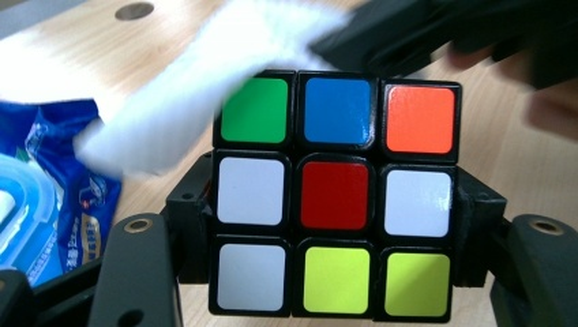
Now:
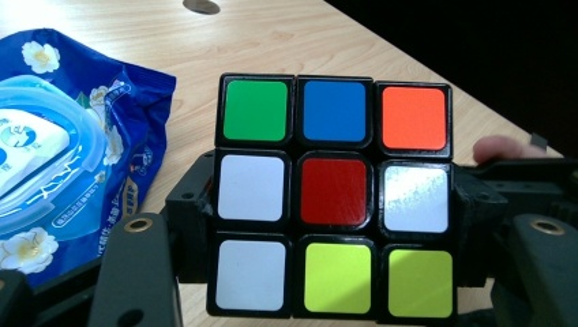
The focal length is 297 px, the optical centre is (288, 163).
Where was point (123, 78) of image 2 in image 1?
[39, 120]
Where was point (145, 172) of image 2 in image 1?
[103, 202]
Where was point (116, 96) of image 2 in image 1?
[37, 141]
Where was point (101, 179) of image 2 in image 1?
[57, 225]
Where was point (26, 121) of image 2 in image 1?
out of view
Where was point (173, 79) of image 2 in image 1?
[93, 103]
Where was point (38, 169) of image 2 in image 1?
out of view
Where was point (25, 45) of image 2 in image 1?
out of view
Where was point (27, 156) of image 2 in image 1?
out of view
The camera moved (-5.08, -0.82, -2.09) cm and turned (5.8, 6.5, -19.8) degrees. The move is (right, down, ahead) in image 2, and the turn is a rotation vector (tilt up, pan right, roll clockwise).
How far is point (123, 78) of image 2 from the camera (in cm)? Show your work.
In image 1: (39, 120)
Lens distortion: small
Without the rotation = (39, 120) rotated by (-5.8, -6.5, 19.8) degrees = (11, 53)
Disparity in x = 11 − 123 = -112 px
Pixels from centre = 11 − 288 = -277 px
Depth = (focal length × move right − pixels from centre × move ahead) ÷ disparity = (297 × (-5.08) − (-277) × (-2.09)) ÷ (-112) = (-1508.76 − 578.93) ÷ (-112) = -2087.69 ÷ (-112) = 18.6 cm
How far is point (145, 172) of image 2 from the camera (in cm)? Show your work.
In image 1: (103, 202)
Lens distortion: small
Without the rotation = (103, 202) rotated by (-5.8, -6.5, 19.8) degrees = (43, 159)
Disparity in x = 43 − 145 = -102 px
Pixels from centre = 43 − 288 = -245 px
Depth = (focal length × move right − pixels from centre × move ahead) ÷ disparity = (297 × (-5.08) − (-245) × (-2.09)) ÷ (-102) = (-1508.76 − 512.05) ÷ (-102) = -2020.81 ÷ (-102) = 19.8 cm
